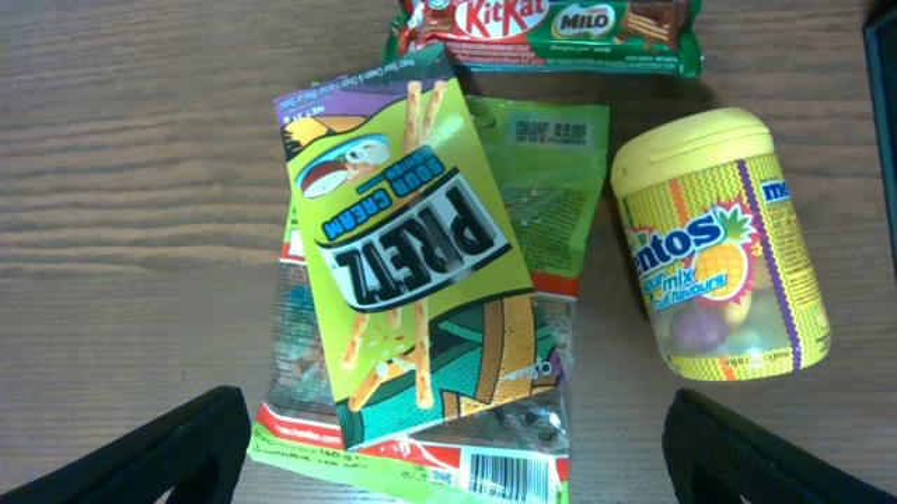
> You're looking through the wrist camera. How would you move to aim straight at the Pretz pack at (400, 238)? (in centimetres) Reply in plain English.
The planar move that aligns the end effector with the Pretz pack at (400, 238) is 1.9 cm left and 0.1 cm up.
> You're looking through the wrist camera. How would you move to aim straight at the green-and-red bag at (422, 455)? (in centimetres) Reply in plain English.
The planar move that aligns the end effector with the green-and-red bag at (422, 455) is 1.1 cm left and 8.1 cm down.
> How far ahead of the fingertips, along the approach axis, is the Pretz pack at (400, 238)? (in centimetres) Reply in plain English.
Measured along the approach axis, the fingertips are short of the Pretz pack at (400, 238) by 8.7 cm.
> how far forward along the approach axis is the green-and-red bag at (422, 455) relative to the finger tips
(in centimetres) Reply in plain English.
Counting only the direction the gripper points, the green-and-red bag at (422, 455) is ahead of the jaw tips by 5.7 cm.
